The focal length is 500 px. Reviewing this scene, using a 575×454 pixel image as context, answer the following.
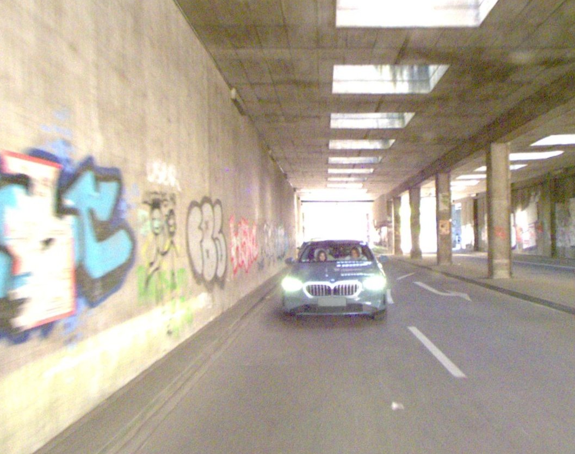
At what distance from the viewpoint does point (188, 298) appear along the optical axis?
7526 millimetres

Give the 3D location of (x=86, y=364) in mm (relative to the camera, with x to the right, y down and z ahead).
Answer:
(-1724, 1195, 4391)

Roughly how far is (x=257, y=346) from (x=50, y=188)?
15.1 ft

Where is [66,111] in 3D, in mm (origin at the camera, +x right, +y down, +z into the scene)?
(-1781, -927, 4200)

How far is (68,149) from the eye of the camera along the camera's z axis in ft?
14.0

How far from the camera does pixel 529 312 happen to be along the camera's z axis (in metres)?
9.42

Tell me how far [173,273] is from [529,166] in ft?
74.6

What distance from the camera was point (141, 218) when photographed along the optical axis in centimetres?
573

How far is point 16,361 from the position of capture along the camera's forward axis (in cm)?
346

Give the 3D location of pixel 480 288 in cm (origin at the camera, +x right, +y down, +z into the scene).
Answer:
(555, 176, 1376)

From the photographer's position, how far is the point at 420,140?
55.0ft

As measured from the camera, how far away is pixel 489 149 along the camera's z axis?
47.9 ft

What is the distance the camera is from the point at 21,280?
3.56 m

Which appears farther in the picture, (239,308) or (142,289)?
(239,308)

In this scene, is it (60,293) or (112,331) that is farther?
(112,331)

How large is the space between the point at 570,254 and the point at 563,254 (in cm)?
92

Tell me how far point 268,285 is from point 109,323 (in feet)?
38.5

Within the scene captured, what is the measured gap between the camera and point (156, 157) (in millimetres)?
6373

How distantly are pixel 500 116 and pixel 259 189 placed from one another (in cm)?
753

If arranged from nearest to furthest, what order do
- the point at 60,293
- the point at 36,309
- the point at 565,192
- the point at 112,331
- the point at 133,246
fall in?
the point at 36,309 < the point at 60,293 < the point at 112,331 < the point at 133,246 < the point at 565,192

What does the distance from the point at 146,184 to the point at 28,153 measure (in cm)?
232

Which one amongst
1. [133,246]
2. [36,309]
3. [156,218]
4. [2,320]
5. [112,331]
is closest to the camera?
[2,320]

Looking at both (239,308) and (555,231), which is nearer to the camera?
(239,308)
